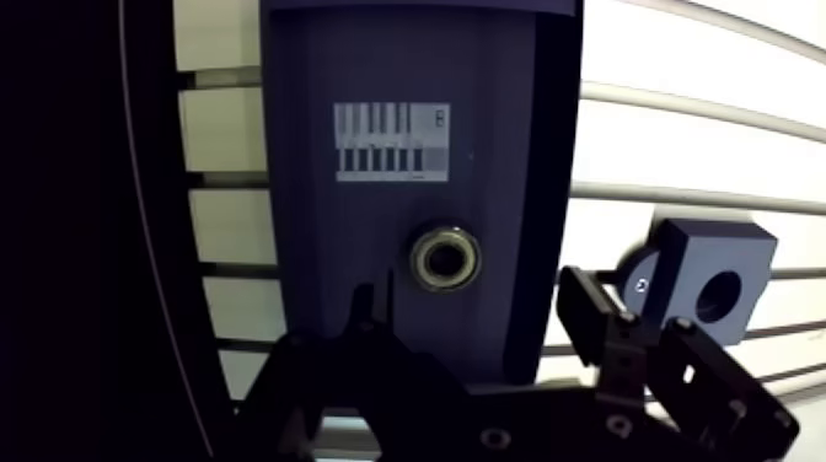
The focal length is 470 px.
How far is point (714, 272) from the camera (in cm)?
21.3
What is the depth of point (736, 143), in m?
0.21
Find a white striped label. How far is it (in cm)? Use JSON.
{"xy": [391, 134], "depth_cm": 20.2}
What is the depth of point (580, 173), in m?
0.22
